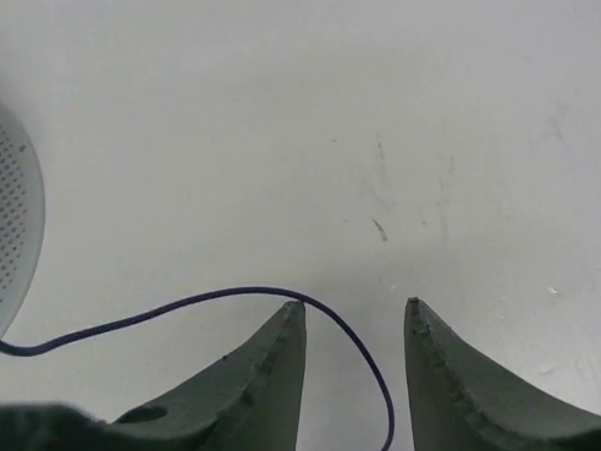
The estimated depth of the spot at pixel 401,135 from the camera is 26.3 centimeters.
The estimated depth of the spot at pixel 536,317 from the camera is 22.6 centimeters.
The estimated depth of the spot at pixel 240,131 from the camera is 27.9 centimeters.
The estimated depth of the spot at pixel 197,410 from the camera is 7.5 centimeters.
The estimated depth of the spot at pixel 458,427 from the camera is 6.7 centimeters.
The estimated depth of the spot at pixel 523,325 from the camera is 22.6 centimeters.
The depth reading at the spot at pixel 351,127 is 26.9 centimeters.
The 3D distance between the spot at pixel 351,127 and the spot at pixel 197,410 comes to 21.2 centimeters.
